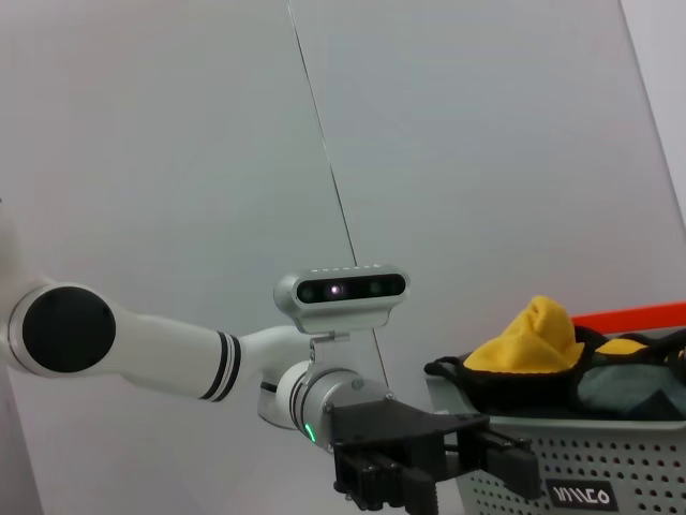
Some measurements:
**which is deeper the towel near (536,343) or the spot at pixel (317,158)**
The spot at pixel (317,158).

**What distance is the spot at pixel (436,235) from the camera at? [inches] Roughly is fine.**
31 inches.

**Give me the depth of the spot at pixel (459,325). [inches] Roughly is fine.**
31 inches.

**Tell me the distance from the camera to the spot at pixel (192,284). [inches] Roughly is fine.**
29 inches.

**In this picture, how far from the camera is the spot at pixel (122,494)? [inches] Roughly is fine.**
27 inches.

**How far is the spot at pixel (245,274) from me, looking through this camera? [inches] Roughly is fine.**
29 inches.

